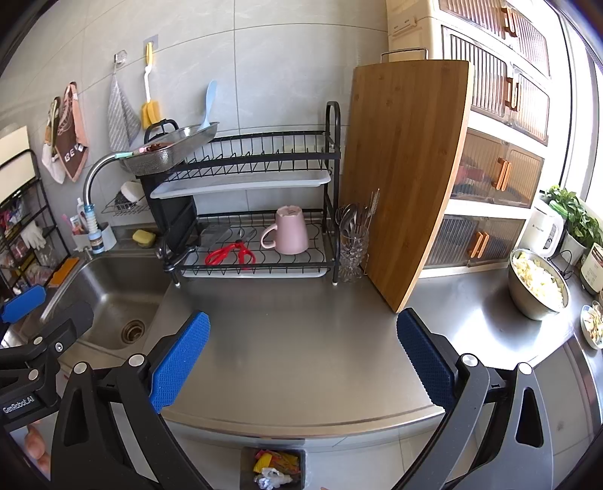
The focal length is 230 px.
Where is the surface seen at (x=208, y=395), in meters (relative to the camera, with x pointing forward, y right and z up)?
(0.318, -0.159, -0.253)

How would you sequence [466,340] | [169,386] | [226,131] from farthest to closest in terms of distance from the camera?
[226,131] → [466,340] → [169,386]

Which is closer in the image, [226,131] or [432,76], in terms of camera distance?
[432,76]

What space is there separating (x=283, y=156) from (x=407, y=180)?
22.1 cm

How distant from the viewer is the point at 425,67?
250mm

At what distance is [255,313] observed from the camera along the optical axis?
47.1 cm

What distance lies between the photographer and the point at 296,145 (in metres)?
0.587

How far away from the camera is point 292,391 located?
0.333 metres

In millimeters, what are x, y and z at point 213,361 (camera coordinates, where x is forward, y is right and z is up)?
(374, -163, -212)

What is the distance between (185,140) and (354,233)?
373 mm

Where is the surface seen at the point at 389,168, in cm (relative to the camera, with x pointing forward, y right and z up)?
(41.5, 17.5, 15.6)

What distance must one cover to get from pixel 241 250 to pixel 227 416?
38.1 cm

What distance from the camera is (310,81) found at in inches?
18.65

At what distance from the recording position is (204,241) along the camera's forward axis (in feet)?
2.034

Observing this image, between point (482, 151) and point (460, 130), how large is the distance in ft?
0.621

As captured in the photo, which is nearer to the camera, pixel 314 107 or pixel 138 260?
pixel 314 107

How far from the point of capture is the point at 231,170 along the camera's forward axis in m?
0.440

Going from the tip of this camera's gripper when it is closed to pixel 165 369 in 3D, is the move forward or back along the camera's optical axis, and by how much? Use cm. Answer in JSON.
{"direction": "back", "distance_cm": 6.5}

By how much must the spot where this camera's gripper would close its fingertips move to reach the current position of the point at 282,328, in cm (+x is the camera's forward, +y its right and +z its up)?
(31.1, -3.7, -12.4)

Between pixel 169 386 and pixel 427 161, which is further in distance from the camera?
pixel 427 161

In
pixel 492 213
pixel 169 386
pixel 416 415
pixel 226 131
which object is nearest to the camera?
pixel 169 386

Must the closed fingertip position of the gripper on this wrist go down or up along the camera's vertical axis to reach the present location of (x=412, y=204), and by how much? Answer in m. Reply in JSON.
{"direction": "up", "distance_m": 0.113}

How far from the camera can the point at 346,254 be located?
0.494m

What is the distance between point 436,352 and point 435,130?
344mm

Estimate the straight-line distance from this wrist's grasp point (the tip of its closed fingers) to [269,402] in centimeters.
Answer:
29.1

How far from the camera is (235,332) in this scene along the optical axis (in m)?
0.433

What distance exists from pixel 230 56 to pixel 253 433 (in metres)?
0.795
